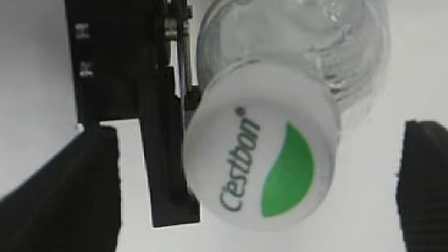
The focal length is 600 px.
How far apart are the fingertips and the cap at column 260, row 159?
0.4 centimeters
